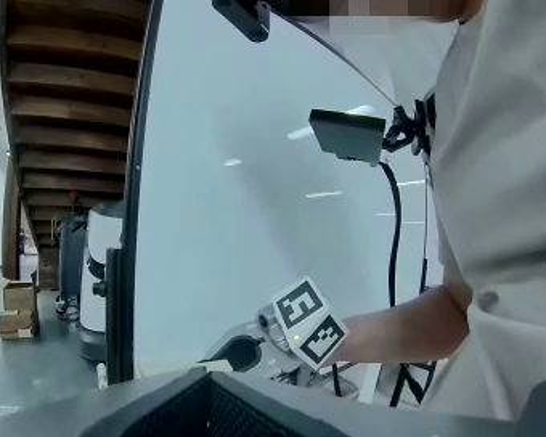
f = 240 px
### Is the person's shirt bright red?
No, the shirt is a pale, off-white colour.

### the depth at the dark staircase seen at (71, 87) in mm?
1248 mm

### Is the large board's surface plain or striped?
Plain

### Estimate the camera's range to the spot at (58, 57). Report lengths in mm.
1113 mm

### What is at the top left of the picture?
It is the underside of a brown wooden staircase.

